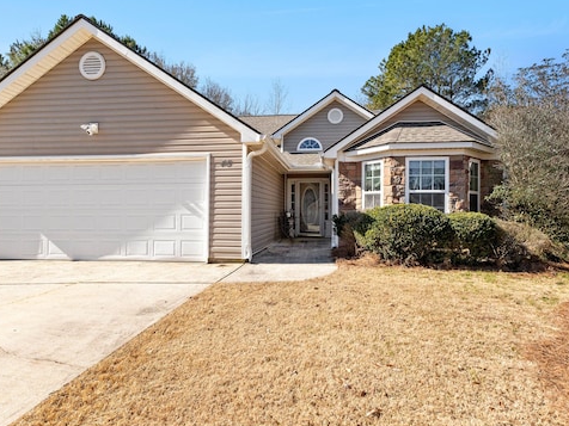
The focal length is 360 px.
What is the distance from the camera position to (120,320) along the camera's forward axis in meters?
4.44

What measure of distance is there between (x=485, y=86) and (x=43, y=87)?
24676 millimetres

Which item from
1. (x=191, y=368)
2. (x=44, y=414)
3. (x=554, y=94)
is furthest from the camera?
(x=554, y=94)

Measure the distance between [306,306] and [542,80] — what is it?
391 inches

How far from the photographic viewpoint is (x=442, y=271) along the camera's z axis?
7452 mm

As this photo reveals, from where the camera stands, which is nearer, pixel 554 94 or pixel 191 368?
pixel 191 368

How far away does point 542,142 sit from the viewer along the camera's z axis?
7.90 meters

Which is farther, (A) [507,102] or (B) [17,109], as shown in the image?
(A) [507,102]

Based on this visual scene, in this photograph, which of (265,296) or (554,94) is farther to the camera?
(554,94)

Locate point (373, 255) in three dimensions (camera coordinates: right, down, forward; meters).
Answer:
(2.04, 0.99, 8.29)

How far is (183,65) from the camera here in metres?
29.7

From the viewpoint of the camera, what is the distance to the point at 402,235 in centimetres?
777

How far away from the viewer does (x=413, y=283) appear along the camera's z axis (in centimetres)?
632

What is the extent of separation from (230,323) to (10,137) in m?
8.08

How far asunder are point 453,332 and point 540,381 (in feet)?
3.60

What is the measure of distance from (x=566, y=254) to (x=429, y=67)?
62.7 ft

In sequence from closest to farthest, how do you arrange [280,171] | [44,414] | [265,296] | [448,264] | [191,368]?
[44,414], [191,368], [265,296], [448,264], [280,171]

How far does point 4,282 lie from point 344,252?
7.20 meters

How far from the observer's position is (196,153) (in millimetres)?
8358

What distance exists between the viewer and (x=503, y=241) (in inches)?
301

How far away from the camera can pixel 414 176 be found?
30.8 feet

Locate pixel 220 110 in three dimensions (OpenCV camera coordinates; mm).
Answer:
(-1420, -2287, 8122)

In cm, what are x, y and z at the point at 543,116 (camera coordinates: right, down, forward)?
(578, -216, 805)
